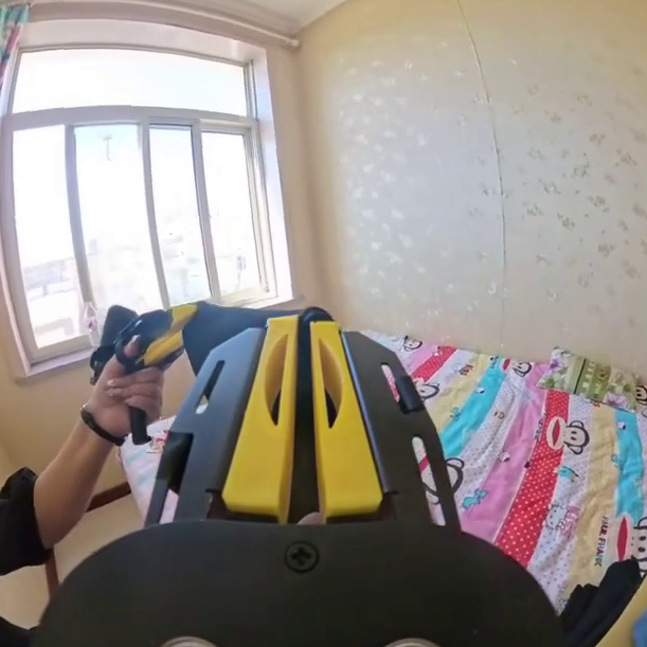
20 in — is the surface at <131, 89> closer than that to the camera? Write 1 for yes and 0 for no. 0
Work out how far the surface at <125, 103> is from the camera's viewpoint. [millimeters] 1376 mm
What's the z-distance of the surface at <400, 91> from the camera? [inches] 60.6 in
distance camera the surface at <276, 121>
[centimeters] 195.9 cm
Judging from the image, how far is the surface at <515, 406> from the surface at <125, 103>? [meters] 2.858 m
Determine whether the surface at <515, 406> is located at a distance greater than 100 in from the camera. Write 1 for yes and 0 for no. 0
